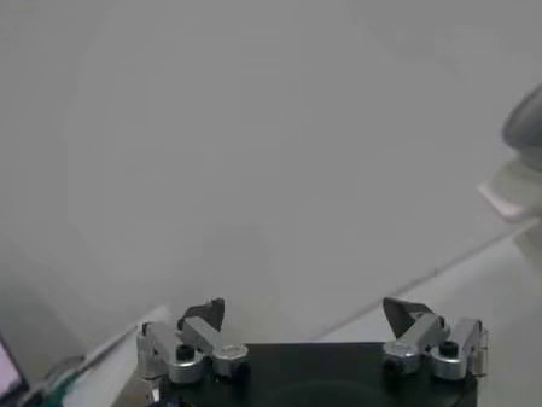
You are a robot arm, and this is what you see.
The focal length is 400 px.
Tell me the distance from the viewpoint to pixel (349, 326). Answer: 64.7 centimetres.
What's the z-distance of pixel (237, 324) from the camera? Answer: 70.3 centimetres.
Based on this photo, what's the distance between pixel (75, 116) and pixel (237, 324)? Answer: 44.4 centimetres.
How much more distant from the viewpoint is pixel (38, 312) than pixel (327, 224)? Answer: 13.2 centimetres.
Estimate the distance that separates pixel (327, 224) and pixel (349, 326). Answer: 17.4 centimetres.
